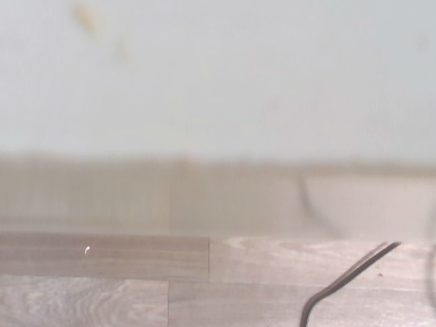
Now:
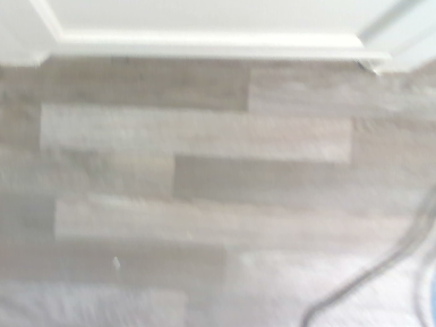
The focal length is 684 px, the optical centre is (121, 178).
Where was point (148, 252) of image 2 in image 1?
[124, 238]
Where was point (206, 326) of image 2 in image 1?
[191, 321]
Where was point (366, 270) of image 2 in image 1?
[370, 253]
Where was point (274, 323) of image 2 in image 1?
[269, 315]
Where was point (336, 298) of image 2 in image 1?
[338, 285]
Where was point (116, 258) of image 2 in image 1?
[88, 248]
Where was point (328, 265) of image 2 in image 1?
[328, 247]
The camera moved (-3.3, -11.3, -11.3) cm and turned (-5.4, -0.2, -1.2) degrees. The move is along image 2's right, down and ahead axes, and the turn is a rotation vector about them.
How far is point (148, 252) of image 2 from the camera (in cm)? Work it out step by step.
Same point in image 1: (124, 238)
Lens distortion: small
Corrected for the turn = (124, 238) rotated by (5.4, 0.2, 1.2) degrees = (126, 173)
Parallax in y = 173 - 252 = -79 px
Pixels from centre = 173 - 178 = -5 px
Depth = (focal length · move down - pixels from centre · move ahead) / parallax = (684 · (-11.3) - (-5) · (-11.3)) / (-79) = (-7729.2 - 56.5) / (-79) = -7785.7 / (-79) = 98.6 cm
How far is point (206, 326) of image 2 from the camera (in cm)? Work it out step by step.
Same point in image 1: (191, 321)
Lens distortion: small
Corrected for the turn = (191, 321) rotated by (5.4, 0.2, 1.2) degrees = (190, 256)
Parallax in y = 256 - 326 = -70 px
Pixels from centre = 256 - 178 = 78 px
Depth = (focal length · move down - pixels from centre · move ahead) / parallax = (684 · (-11.3) - 78 · (-11.3)) / (-70) = (-7729.2 - (-881.4)) / (-70) = -6847.8 / (-70) = 97.8 cm
